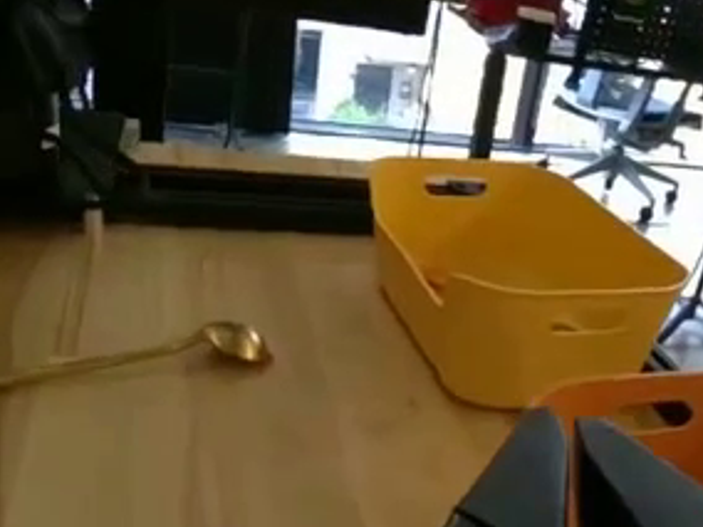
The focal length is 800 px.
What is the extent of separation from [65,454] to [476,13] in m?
2.29

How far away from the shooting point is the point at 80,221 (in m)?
0.59

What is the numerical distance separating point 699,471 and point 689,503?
11.70 inches

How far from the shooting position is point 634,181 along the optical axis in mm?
3446

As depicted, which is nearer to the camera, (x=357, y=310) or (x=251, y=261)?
(x=357, y=310)

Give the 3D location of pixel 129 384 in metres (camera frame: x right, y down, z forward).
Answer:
(-0.106, 0.061, 0.419)

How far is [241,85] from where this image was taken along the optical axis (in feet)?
11.36

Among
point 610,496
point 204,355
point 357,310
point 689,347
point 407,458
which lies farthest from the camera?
point 689,347

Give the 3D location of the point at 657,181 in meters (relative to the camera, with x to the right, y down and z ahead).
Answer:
(1.403, -0.379, 3.514)

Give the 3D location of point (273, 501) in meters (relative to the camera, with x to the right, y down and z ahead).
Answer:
(-0.032, 0.102, 0.349)

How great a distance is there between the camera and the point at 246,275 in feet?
1.78

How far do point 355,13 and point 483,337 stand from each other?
695 millimetres

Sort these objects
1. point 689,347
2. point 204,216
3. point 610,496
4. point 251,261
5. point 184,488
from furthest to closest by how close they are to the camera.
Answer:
1. point 689,347
2. point 204,216
3. point 251,261
4. point 184,488
5. point 610,496

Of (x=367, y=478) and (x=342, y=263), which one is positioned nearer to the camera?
(x=367, y=478)

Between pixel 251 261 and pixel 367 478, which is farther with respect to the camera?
pixel 251 261

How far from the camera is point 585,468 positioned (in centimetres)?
8.3

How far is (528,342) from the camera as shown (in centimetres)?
39.5

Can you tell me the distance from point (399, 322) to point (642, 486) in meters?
0.43

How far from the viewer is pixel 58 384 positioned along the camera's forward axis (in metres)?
0.41

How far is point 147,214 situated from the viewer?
1.964ft

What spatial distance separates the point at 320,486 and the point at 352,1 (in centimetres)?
75.3

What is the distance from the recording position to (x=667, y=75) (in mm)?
2237

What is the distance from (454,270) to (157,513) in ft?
0.97
